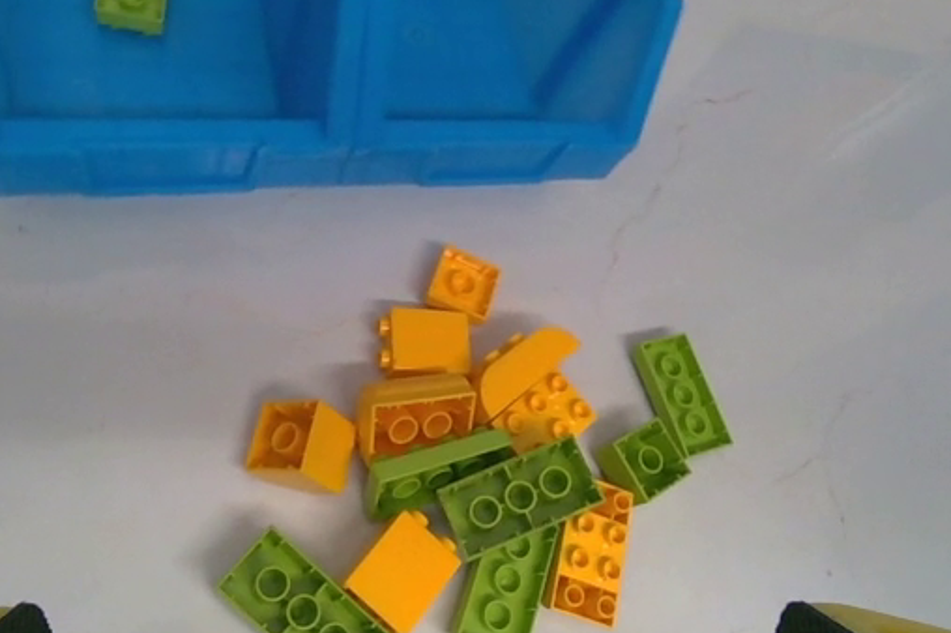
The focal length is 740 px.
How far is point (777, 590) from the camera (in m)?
0.372
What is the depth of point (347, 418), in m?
0.335
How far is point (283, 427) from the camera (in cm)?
30.8
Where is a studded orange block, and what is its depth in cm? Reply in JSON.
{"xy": [410, 564], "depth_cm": 28.9}
